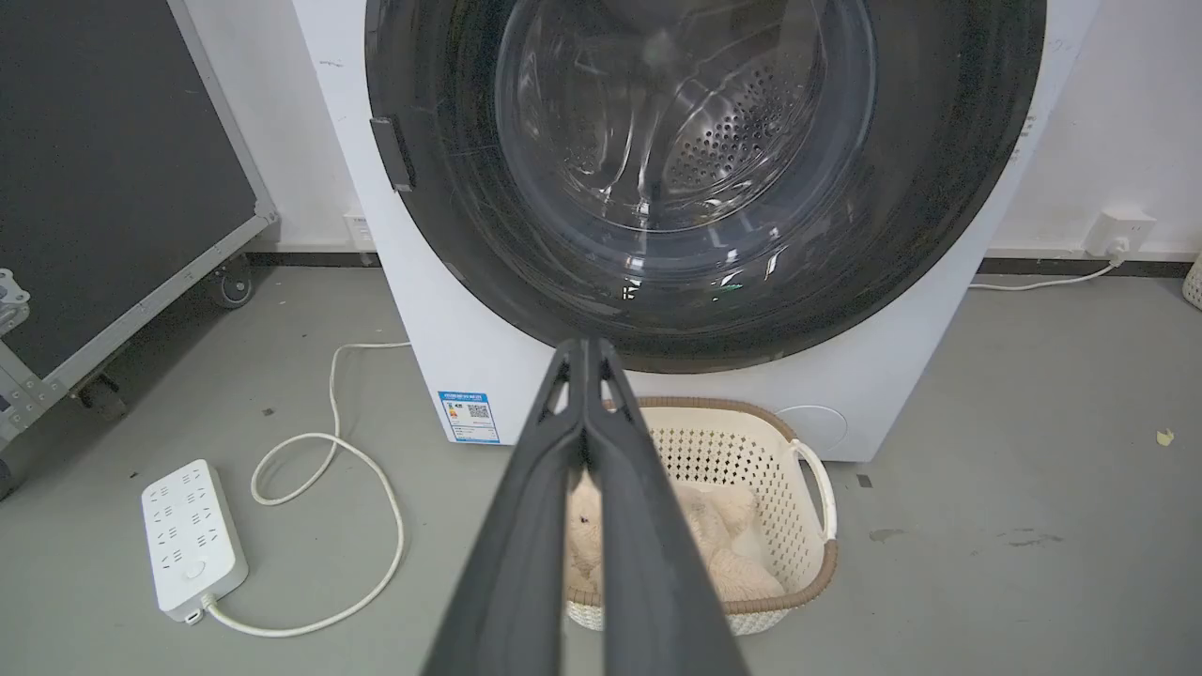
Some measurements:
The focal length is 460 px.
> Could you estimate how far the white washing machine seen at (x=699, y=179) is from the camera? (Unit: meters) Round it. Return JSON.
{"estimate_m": 0.45}
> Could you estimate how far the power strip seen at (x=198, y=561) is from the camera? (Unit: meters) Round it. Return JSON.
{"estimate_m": 0.57}
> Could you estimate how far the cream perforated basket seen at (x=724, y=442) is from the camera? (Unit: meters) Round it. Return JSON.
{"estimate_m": 0.59}
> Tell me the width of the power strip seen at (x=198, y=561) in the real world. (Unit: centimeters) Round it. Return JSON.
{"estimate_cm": 11}
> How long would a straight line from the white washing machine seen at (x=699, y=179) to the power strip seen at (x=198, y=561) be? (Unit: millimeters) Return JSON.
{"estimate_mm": 773}
